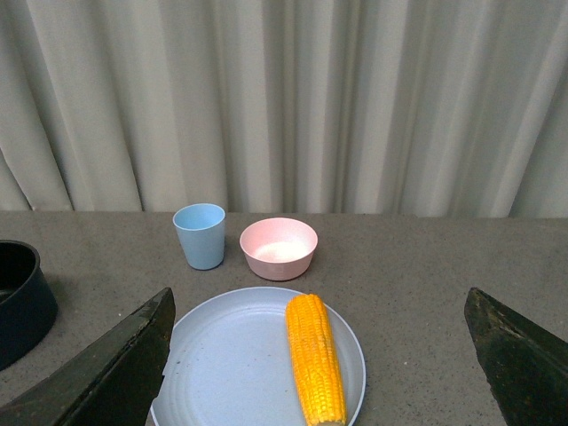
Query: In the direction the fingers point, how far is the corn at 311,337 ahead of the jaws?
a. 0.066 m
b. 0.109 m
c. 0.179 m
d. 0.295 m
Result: c. 0.179 m
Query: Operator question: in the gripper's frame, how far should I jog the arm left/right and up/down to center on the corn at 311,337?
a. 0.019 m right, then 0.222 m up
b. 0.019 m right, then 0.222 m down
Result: b. 0.019 m right, then 0.222 m down
